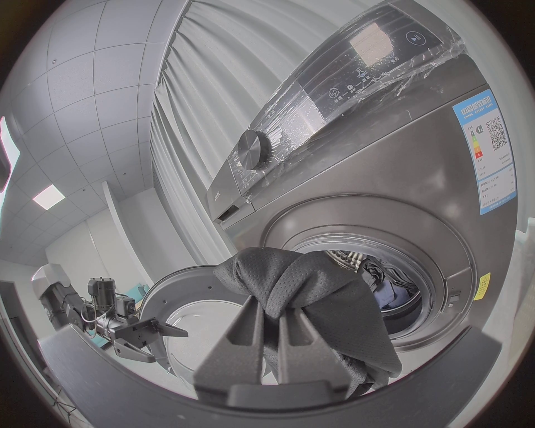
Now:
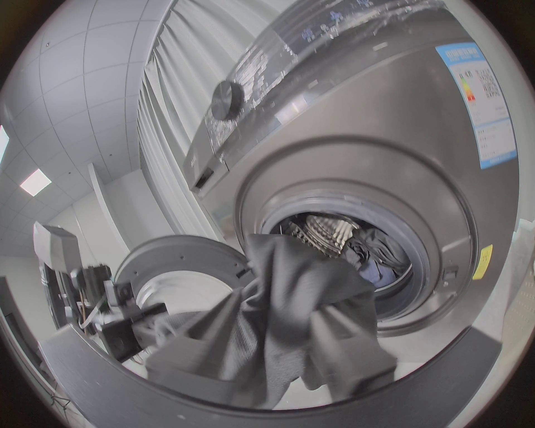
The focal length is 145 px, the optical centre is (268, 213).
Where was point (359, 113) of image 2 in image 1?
[378, 174]
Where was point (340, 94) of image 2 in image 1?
[361, 157]
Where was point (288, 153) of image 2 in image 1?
[312, 202]
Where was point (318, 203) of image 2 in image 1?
[339, 244]
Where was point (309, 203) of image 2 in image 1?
[332, 243]
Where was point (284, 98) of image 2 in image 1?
[311, 156]
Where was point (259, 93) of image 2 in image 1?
[287, 148]
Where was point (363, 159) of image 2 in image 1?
[379, 210]
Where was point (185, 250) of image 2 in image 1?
[212, 280]
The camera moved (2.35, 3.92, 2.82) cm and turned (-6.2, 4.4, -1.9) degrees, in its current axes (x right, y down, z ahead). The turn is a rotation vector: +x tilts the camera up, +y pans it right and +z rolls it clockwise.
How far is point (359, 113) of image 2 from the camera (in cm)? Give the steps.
Same point in image 1: (378, 174)
Lens distortion: too large to triangulate
Estimated depth ≈ 10.0 cm
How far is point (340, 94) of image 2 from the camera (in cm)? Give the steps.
Same point in image 1: (361, 157)
Lens distortion: too large to triangulate
Estimated depth ≈ 10.0 cm
